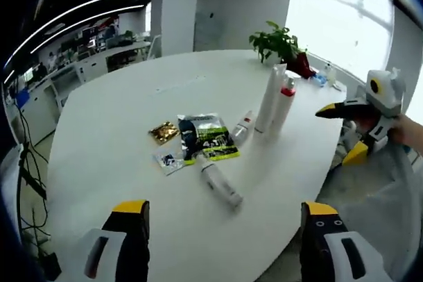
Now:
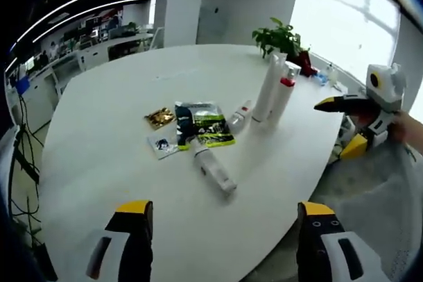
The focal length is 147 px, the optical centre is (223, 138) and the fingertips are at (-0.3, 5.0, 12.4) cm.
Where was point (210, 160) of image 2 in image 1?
[215, 174]
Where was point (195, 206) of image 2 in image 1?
[203, 220]
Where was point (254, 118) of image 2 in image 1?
[257, 129]
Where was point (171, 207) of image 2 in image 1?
[178, 219]
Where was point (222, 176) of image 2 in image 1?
[228, 189]
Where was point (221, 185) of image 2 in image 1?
[228, 198]
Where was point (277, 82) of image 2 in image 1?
[278, 92]
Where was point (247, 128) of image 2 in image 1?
[251, 139]
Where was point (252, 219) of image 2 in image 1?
[258, 229]
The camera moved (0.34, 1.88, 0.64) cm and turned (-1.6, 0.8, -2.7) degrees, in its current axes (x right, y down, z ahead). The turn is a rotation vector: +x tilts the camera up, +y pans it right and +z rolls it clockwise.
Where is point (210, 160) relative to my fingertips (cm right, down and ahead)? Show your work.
In image 1: (215, 174)
Lens distortion: too large to triangulate
Depth by eye ≈ 23.5 cm
Right of the camera = (x - centre x) · depth / focal length = (210 - 223) · 23.5 / 147 = -2.1 cm
Down from the camera = (y - centre y) · depth / focal length = (160 - 138) · 23.5 / 147 = 3.5 cm
From the fingertips = (right, down, depth) - fingertips = (-2.1, 3.5, 23.5) - (-0.3, 5.0, 12.4) = (-1.8, -1.5, 11.1) cm
Between the fingers? no
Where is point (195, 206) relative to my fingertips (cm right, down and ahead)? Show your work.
In image 1: (203, 220)
Lens distortion: too large to triangulate
Depth by eye ≈ 20.4 cm
Right of the camera ≈ -4.4 cm
Down from the camera ≈ 10.4 cm
From the fingertips = (right, down, depth) - fingertips = (-4.4, 10.4, 20.4) - (-0.3, 5.0, 12.4) = (-4.1, 5.4, 8.0) cm
Between the fingers? no
